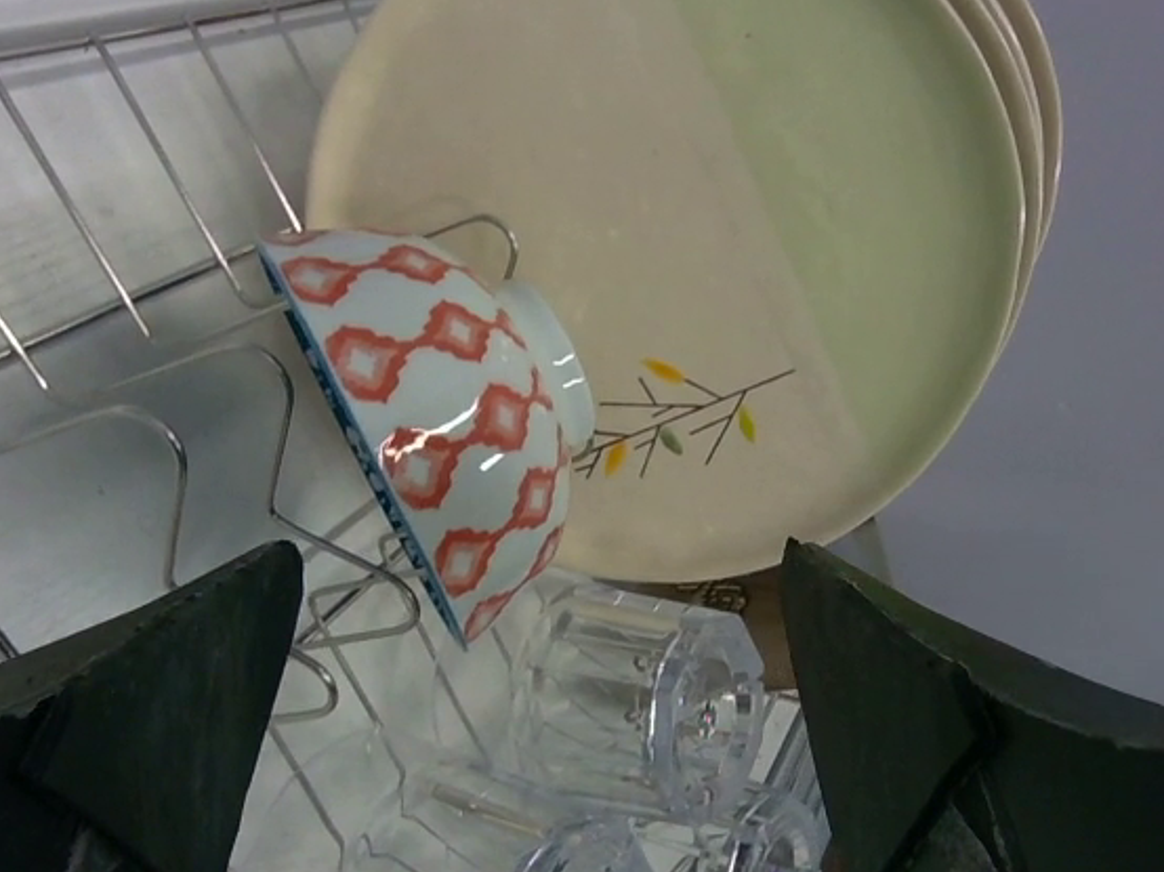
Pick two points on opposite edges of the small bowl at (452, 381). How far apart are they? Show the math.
Real size ≈ 8.5 cm
Edge pixels: (380, 234), (545, 565)
Size in the image = √((545 − 380)² + (565 − 234)²) = 370 px
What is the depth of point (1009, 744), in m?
0.08
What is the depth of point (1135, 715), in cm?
7.1
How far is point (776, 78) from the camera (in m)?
0.21
